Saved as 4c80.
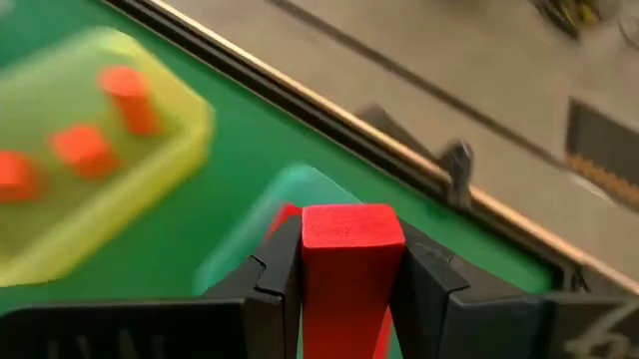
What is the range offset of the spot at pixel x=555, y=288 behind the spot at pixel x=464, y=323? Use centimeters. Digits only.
28.6
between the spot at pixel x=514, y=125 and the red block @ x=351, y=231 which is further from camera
spot at pixel x=514, y=125
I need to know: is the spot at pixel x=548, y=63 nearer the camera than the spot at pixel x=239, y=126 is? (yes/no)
no
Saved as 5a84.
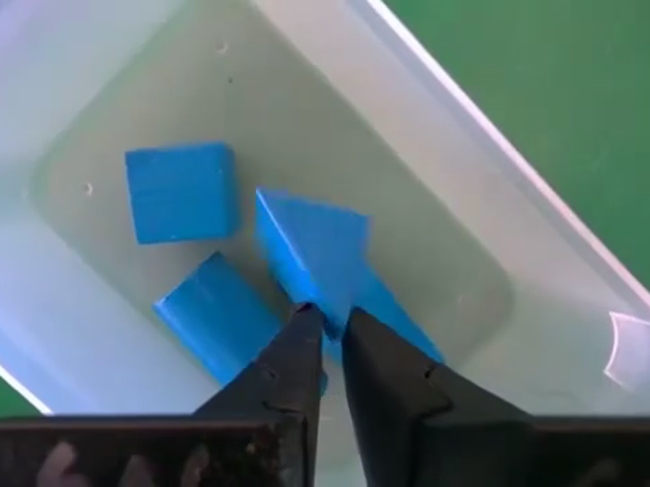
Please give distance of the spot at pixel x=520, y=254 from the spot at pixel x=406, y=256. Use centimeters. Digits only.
4.3
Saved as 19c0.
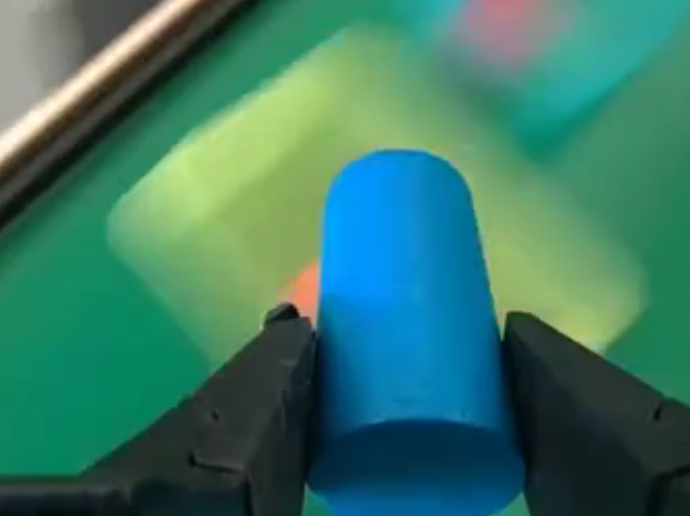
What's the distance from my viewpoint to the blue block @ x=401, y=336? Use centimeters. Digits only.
9.3
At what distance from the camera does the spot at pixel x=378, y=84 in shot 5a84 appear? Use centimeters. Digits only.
16.2
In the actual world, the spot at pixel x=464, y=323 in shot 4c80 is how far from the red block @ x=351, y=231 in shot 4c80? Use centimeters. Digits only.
3.3
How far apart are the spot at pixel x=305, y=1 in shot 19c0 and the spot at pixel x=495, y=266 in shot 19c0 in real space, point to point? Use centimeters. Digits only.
21.9
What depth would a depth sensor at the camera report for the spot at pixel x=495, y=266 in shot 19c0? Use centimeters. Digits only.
32.2
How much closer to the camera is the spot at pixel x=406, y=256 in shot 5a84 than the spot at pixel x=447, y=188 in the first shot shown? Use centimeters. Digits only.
19.2
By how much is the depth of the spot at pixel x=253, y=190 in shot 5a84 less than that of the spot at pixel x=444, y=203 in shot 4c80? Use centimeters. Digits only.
20.2
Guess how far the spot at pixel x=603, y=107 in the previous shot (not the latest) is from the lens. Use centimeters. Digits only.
16.8
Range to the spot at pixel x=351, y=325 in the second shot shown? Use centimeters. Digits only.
9.3
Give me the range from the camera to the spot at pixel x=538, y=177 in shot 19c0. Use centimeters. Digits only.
39.2
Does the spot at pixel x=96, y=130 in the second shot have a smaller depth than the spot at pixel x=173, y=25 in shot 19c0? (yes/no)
yes
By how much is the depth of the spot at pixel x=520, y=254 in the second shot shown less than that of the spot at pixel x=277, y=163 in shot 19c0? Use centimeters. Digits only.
19.4
